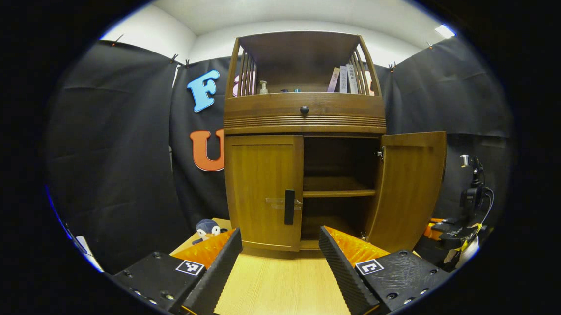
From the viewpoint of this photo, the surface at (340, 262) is 7.9 centimetres away.
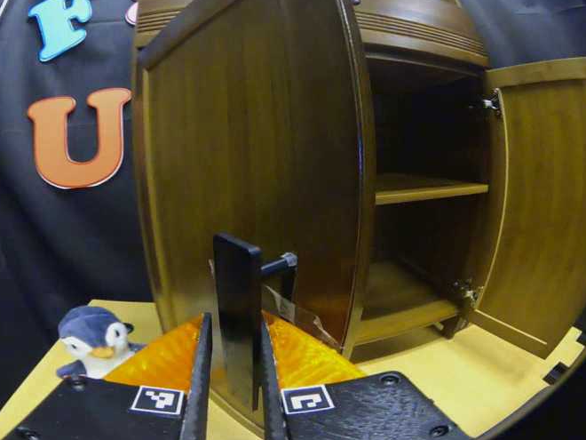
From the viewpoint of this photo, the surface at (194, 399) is 6.9 centimetres away.
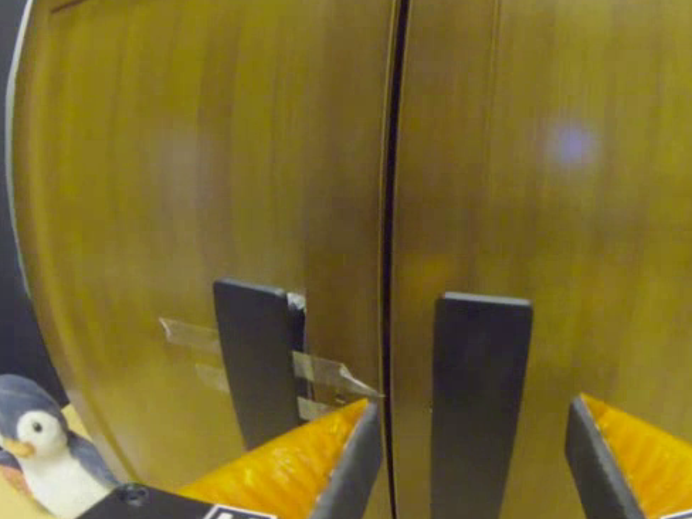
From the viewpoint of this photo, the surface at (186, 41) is 17.3 centimetres away.
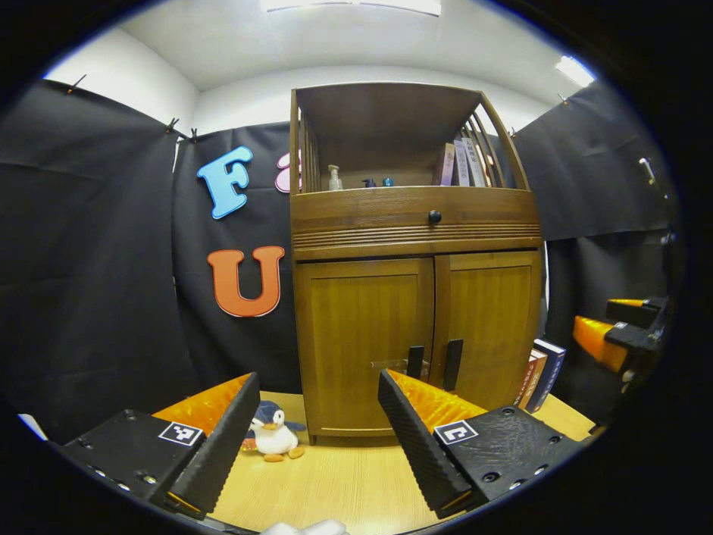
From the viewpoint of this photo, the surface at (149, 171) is 59.5 centimetres away.
